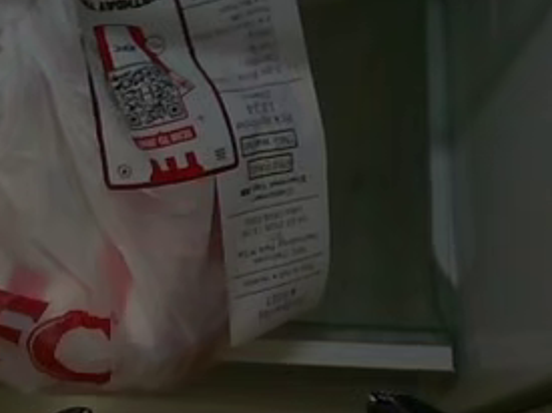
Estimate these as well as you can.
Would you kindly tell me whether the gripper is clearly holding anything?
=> Not clearly; only dark tips show
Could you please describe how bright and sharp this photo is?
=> Dim and rather blurry
How much greater is the camera distance to the point at (422, 345) than to the long receipt at (211, 97)? I need it in cm. Return JSON.
=> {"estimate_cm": 7.7}
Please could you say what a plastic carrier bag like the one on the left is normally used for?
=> Carrying purchases, such as takeaway food
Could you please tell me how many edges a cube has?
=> Twelve edges
How long would a straight line from the long receipt at (211, 97) to the point at (265, 267) be? I need it in cm. Return JSON.
=> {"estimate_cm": 7.4}
